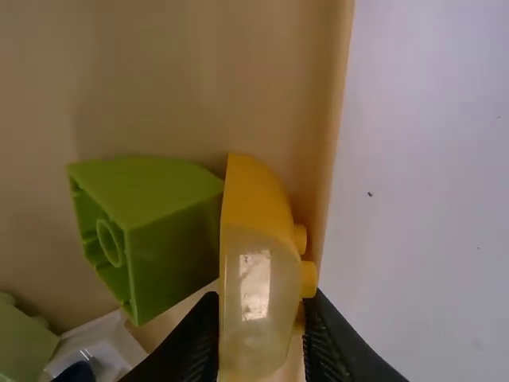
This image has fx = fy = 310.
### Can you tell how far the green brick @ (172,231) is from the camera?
It's about 69 millimeters away.

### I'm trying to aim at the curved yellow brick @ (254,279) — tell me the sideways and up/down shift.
The move is 2 millimeters left and 26 millimeters up.

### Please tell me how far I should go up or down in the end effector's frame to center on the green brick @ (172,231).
A correction of 35 millimeters up.

